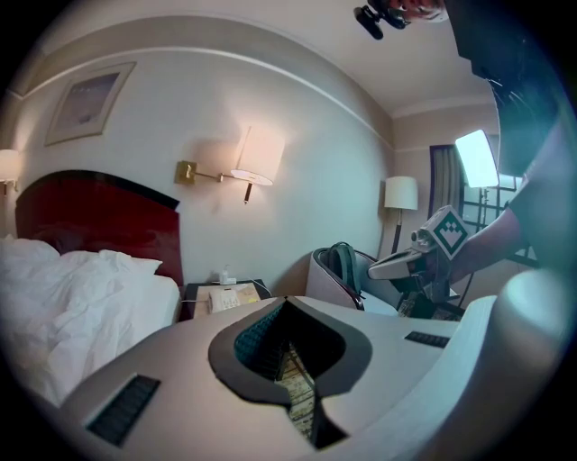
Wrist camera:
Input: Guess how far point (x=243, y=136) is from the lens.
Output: About 25.0 inches.
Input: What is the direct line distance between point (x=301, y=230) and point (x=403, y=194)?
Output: About 51.5 inches.
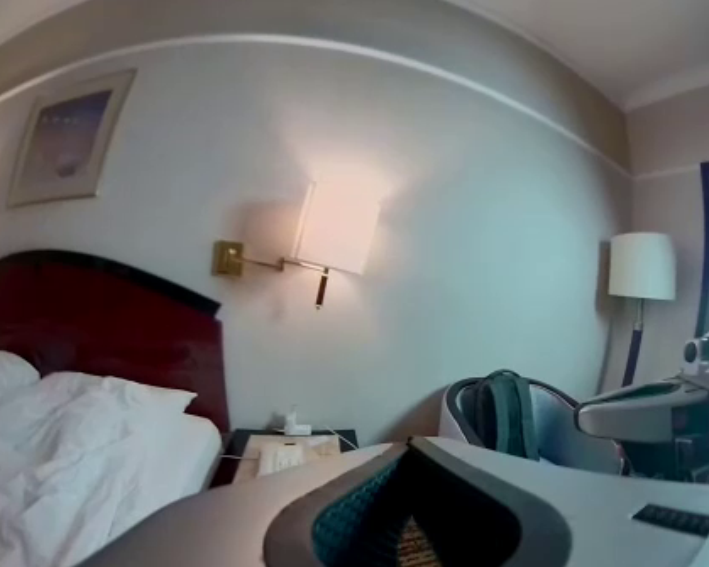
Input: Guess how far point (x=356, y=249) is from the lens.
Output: About 32.2 inches.
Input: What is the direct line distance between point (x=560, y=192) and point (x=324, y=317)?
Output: About 57.5 inches.
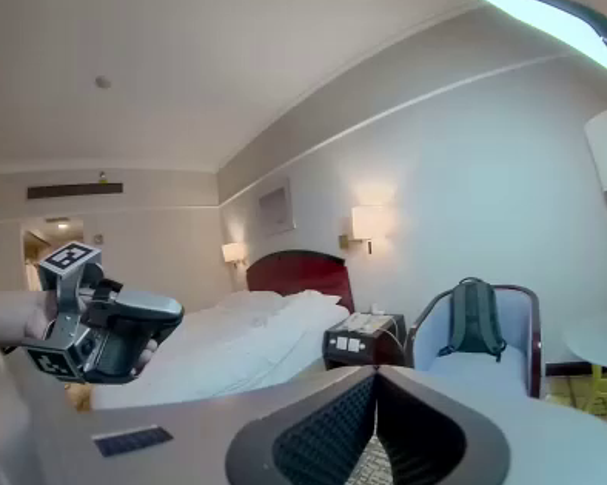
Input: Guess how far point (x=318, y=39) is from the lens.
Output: About 65.6 inches.
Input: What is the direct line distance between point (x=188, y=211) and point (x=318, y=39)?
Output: About 127.3 inches.
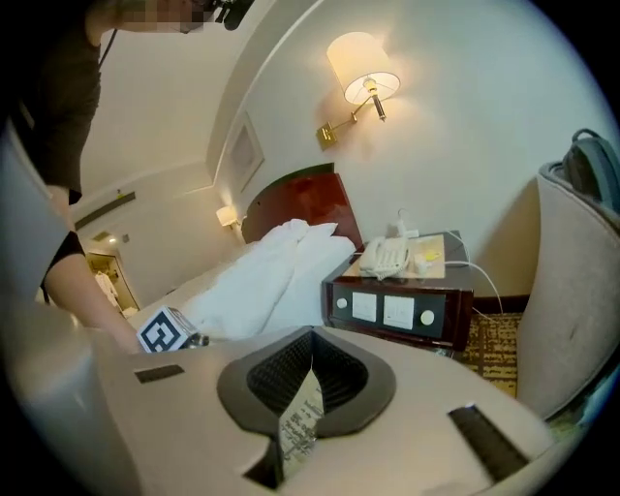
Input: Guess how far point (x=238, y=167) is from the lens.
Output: About 61.8 inches.
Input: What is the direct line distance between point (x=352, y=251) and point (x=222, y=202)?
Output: About 110.7 inches.
